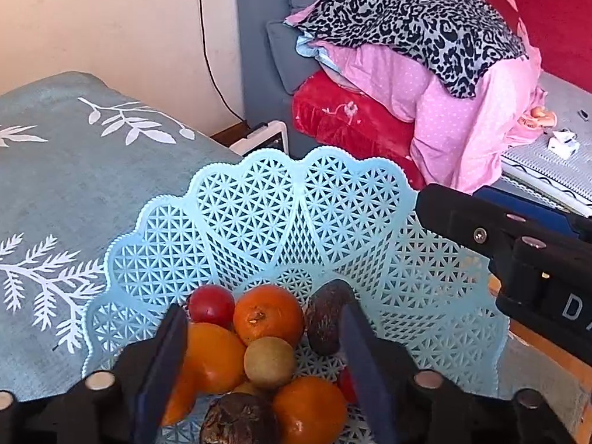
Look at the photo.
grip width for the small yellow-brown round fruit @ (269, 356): 24 millimetres.
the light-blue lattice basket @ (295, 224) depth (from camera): 246 millimetres.
